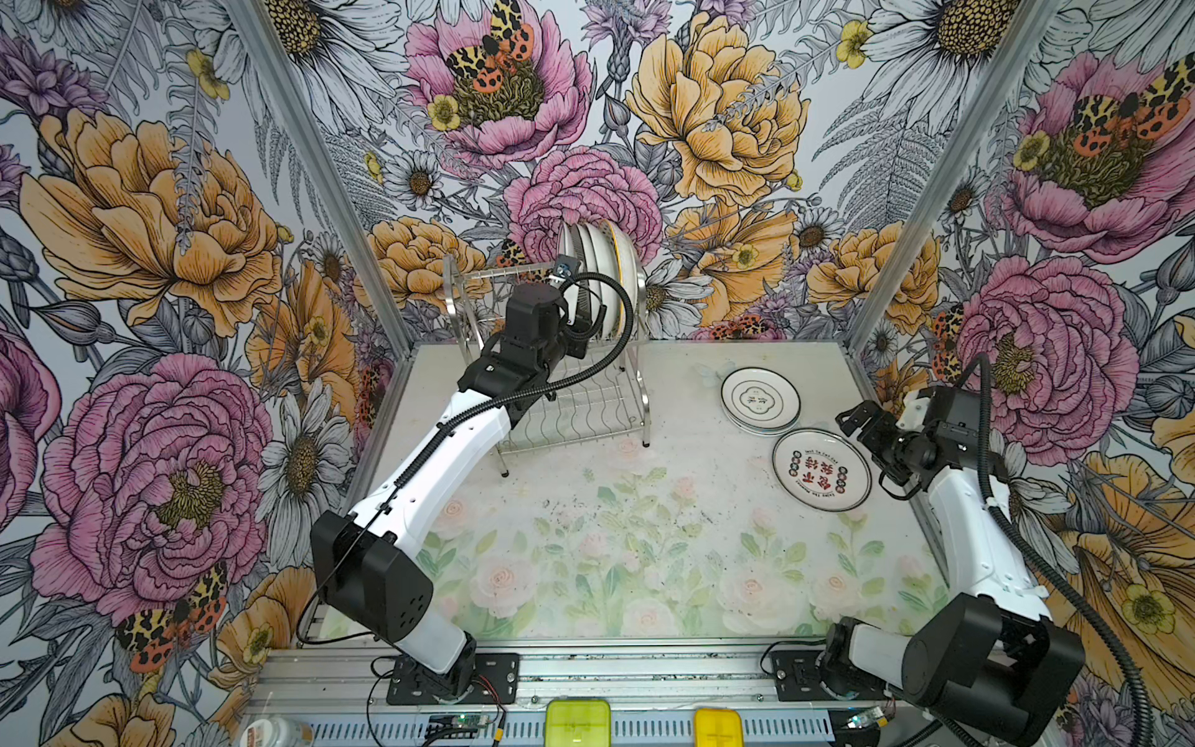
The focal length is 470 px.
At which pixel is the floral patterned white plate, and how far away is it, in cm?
(813, 464), 100.8 cm
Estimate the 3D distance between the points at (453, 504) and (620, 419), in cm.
38.3
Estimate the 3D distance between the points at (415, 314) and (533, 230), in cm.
40.7
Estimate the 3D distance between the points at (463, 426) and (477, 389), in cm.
5.2
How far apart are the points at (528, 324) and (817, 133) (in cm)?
71.0
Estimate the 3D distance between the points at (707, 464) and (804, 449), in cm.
21.7
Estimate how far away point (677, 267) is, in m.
1.11
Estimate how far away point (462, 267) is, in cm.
110.4
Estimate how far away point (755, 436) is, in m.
1.04
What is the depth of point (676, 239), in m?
1.05
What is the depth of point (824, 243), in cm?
106.1
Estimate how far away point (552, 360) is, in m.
0.62
